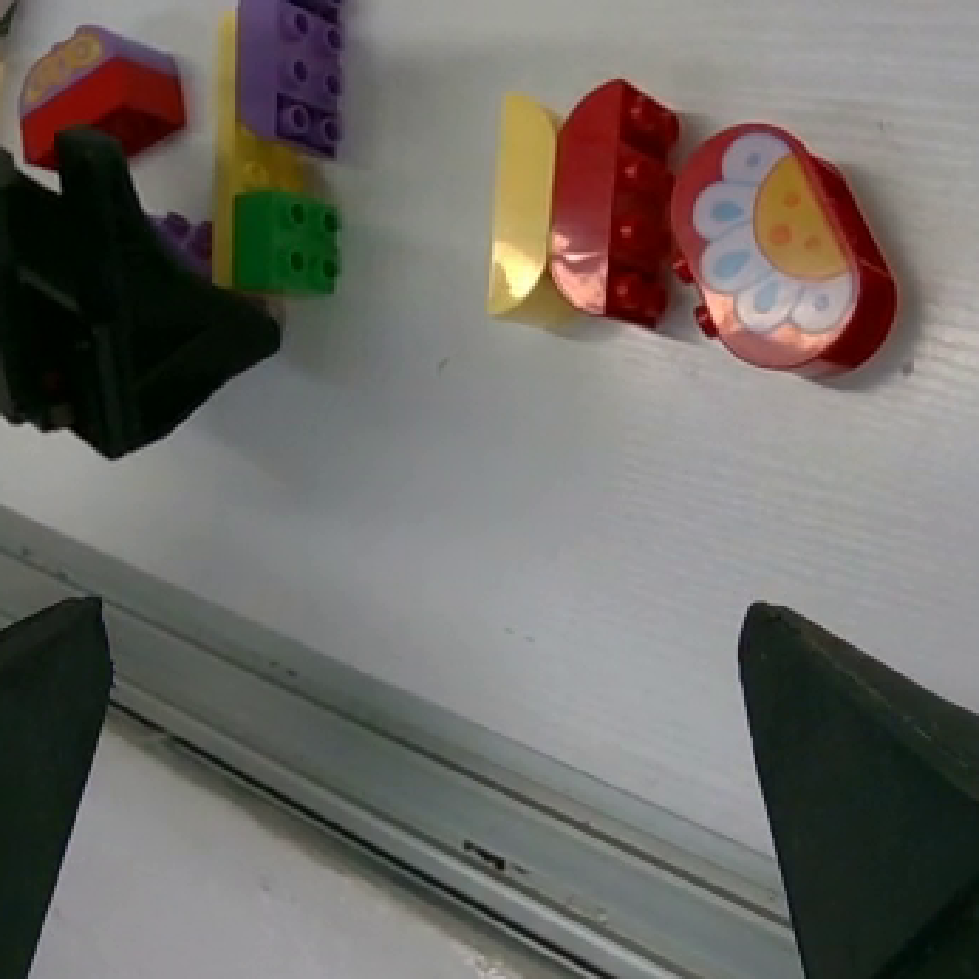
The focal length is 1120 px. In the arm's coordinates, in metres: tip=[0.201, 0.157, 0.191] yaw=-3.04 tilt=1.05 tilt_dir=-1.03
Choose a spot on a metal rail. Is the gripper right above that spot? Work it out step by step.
Metal rail: at (468, 804)
Spot straight below the gripper: (844, 575)
Error right in the image ≈ -0.128 m
Error up in the image ≈ -0.080 m
Image right, in the arm's axes = (cos(yaw), sin(yaw)) = (cos(-3.04), sin(-3.04)) = (-0.995, -0.101)
Image up, in the arm's axes = (-sin(yaw), cos(yaw)) = (0.101, -0.995)
Move = error right × image right + error up × image up = -0.128 × (-0.995, -0.101) + (-0.080) × (0.101, -0.995) = (0.119, 0.093) m
New position = tip + move = (0.201, 0.157) + (0.119, 0.093) = (0.320, 0.250) m
Distance to move = √(0.119² + 0.093²) = 0.151 m
Lined up (within 0.02 m)? 0.151 ≥ 0.02, so no
